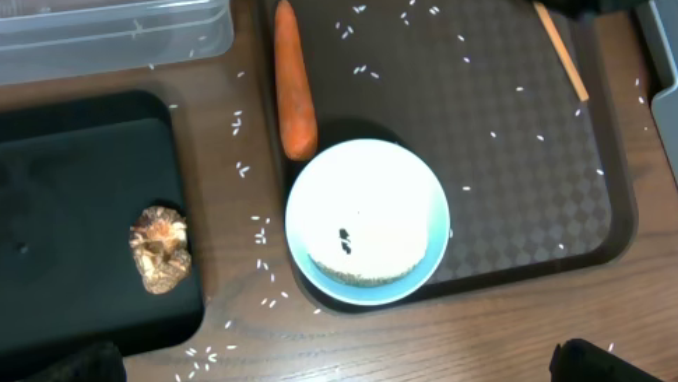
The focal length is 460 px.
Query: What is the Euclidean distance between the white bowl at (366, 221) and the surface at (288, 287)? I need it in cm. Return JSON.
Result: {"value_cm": 8.2}
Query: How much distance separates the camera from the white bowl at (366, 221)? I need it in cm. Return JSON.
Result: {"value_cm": 36.2}
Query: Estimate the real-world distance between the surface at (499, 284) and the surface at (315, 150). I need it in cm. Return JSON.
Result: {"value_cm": 18.8}
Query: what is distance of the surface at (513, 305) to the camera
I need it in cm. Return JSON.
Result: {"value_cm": 37.9}
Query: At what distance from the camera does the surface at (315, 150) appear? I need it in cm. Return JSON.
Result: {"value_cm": 36.1}
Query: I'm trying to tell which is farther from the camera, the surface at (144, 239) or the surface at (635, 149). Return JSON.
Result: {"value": "surface at (635, 149)"}
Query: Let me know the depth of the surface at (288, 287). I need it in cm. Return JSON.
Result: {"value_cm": 36.3}
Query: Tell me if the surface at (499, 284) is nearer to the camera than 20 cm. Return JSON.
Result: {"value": false}
